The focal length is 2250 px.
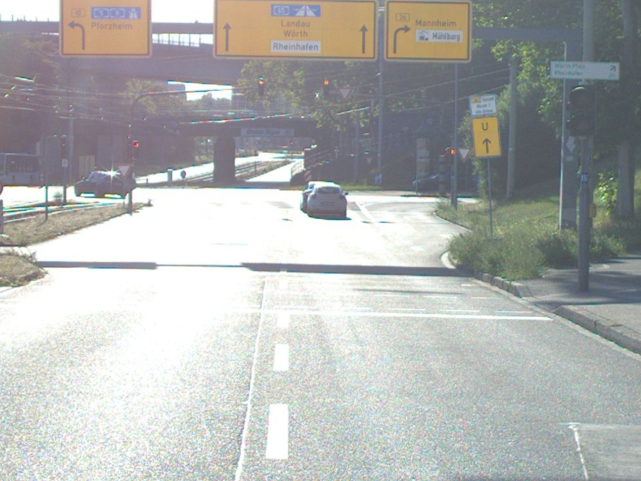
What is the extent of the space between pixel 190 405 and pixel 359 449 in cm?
267

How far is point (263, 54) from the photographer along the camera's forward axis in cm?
6200

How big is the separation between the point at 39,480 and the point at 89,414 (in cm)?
324

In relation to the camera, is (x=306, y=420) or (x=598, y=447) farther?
(x=306, y=420)

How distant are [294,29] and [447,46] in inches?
168

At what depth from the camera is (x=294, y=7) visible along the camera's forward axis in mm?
61905

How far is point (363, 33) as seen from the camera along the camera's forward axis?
203 feet

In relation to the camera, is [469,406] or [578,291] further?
[578,291]

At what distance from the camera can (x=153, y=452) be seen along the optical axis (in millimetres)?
12509

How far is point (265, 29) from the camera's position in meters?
62.0

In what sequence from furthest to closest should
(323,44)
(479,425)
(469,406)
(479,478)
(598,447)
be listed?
(323,44)
(469,406)
(479,425)
(598,447)
(479,478)

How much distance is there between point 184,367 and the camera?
18.4m

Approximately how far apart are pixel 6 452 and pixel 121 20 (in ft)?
165

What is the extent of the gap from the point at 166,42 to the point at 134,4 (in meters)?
1.35

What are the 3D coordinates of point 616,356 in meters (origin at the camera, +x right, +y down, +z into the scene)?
(2.75, 1.08, 20.86)

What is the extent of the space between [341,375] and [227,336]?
408 cm

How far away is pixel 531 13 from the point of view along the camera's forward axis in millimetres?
72655

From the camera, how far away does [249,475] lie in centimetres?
1161

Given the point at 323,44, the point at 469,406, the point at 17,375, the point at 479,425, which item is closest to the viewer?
the point at 479,425

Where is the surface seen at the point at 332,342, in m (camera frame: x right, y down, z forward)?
(0.12, 0.98, 21.67)

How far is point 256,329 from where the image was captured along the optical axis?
23.3 m

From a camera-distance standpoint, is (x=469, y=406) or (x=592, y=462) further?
(x=469, y=406)

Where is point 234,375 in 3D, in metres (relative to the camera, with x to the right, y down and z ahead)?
(-0.68, 1.06, 17.89)
